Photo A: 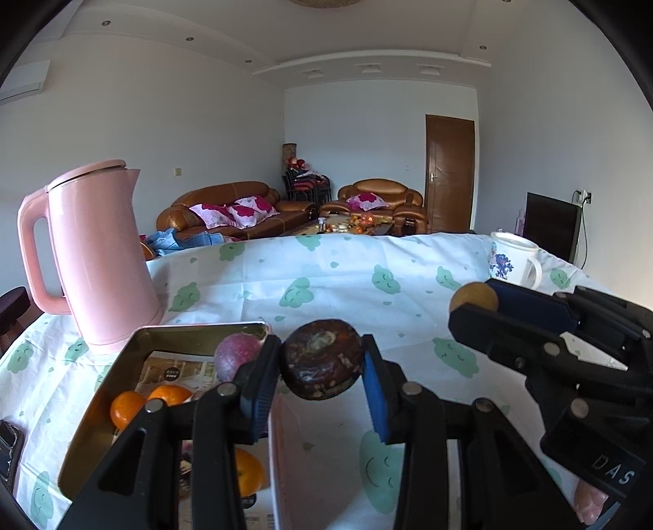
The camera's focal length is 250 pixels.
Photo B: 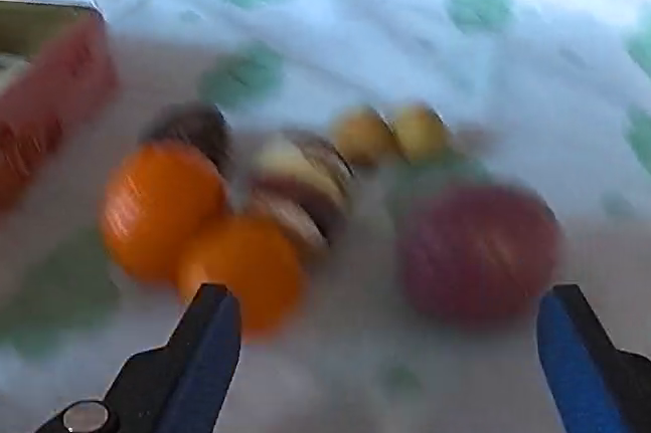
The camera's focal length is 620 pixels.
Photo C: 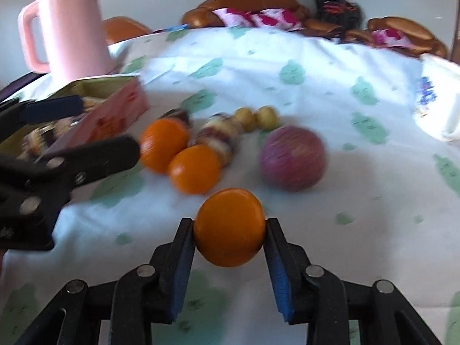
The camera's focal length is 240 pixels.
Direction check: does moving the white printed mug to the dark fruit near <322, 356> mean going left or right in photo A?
Left.

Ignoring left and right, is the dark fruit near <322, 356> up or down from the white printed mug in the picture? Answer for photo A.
Down.

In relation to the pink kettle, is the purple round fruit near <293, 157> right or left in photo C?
Right.

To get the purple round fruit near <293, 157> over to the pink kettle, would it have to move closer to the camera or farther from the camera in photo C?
Farther.

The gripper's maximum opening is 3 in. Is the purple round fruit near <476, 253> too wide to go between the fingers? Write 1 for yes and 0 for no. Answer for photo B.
0

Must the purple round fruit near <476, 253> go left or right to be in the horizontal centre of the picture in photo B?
Left.

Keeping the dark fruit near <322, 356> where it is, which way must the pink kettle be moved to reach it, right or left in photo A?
Right.

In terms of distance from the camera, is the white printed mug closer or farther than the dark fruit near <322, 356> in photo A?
Farther.

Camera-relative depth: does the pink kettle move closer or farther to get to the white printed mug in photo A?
Farther.

